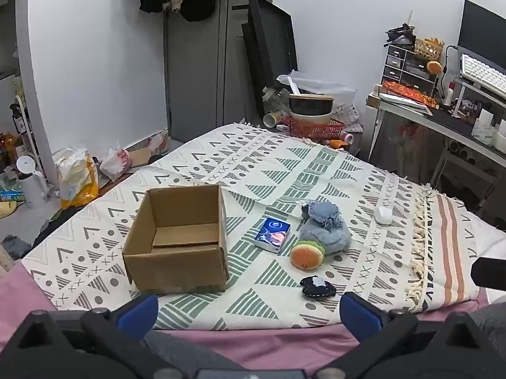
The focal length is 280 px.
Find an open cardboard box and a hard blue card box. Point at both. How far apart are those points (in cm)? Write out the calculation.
Open cardboard box: at (178, 240), depth ≈ 57.0 cm
Hard blue card box: at (273, 234), depth ≈ 55.3 cm
Gap in the image plane ≈ 19.5 cm
Depth gap = 57.0 - 55.3 = 1.7 cm
Total distance = sqrt(gap in the image plane^2 + depth gap^2) = sqrt(19.5^2 + 1.7^2) = 19.6 cm
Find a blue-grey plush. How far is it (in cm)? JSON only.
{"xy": [325, 229], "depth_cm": 51.1}
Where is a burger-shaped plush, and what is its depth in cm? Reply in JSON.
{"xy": [307, 257], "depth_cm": 49.7}
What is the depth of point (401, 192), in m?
0.742
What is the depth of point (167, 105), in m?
1.864
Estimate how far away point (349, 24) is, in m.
0.970
